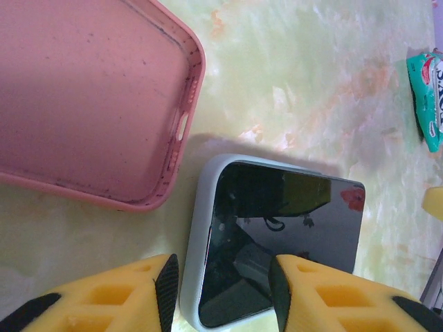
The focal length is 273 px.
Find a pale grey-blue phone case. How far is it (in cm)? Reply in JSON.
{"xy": [197, 229], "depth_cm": 11.0}
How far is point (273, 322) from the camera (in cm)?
15.1
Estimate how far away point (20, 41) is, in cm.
7.7
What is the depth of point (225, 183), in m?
0.110
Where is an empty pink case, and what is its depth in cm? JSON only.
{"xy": [90, 97], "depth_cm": 8.9}
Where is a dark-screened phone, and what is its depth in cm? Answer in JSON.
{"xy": [290, 214], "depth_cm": 14.0}
